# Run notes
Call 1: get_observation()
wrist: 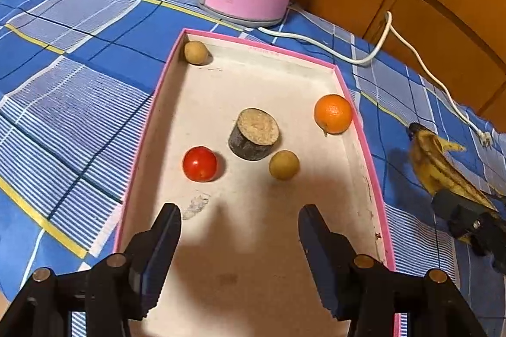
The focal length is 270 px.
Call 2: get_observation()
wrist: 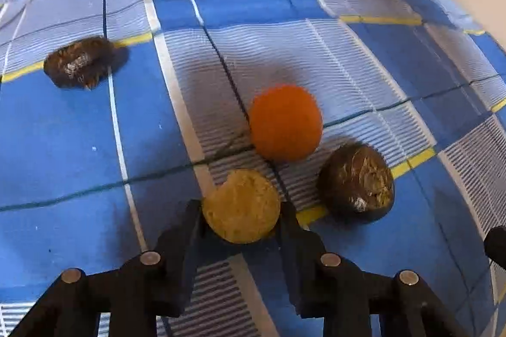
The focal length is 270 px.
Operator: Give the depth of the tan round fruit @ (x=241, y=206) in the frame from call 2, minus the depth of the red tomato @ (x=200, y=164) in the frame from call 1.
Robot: -7.5 centimetres
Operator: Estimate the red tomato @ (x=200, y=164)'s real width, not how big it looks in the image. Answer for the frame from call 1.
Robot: 2.5 centimetres
